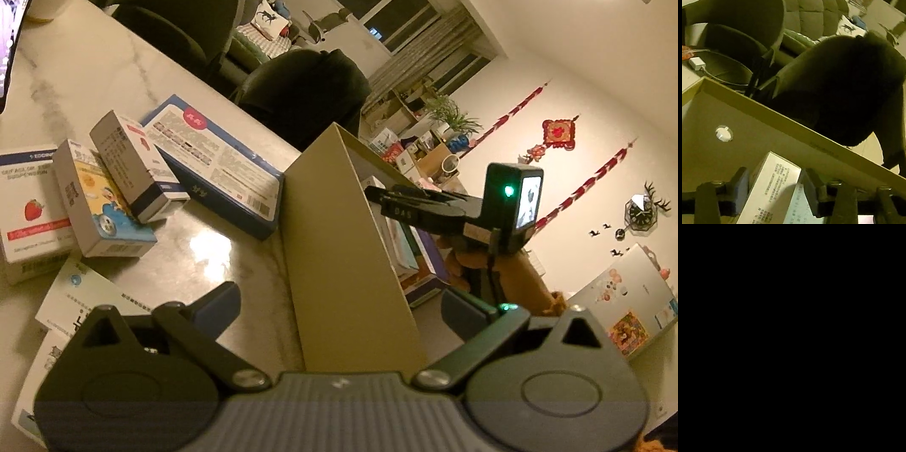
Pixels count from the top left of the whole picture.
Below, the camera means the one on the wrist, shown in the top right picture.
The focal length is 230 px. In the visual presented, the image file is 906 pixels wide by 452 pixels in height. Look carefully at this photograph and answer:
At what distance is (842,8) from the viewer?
111.52 inches

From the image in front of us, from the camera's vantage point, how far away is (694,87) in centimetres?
17.4

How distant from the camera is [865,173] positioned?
0.19 metres

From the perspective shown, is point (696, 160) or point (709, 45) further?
point (709, 45)

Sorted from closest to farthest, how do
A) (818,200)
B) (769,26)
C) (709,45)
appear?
1. (818,200)
2. (769,26)
3. (709,45)

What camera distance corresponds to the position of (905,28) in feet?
12.11

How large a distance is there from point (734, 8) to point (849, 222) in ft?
3.66

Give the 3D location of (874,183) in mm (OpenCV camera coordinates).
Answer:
(75, 65, 194)

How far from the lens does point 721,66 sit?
1003 millimetres

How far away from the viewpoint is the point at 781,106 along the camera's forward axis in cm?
82.0

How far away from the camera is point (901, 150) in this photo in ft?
2.30

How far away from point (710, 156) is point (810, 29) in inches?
71.55

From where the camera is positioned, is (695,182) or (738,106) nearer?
(738,106)

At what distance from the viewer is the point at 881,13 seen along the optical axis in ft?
13.21

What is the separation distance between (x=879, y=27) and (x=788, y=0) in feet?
10.76

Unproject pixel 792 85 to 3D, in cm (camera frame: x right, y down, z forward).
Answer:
(-0.3, -9.0, 77.2)

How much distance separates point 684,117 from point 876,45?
68.7cm
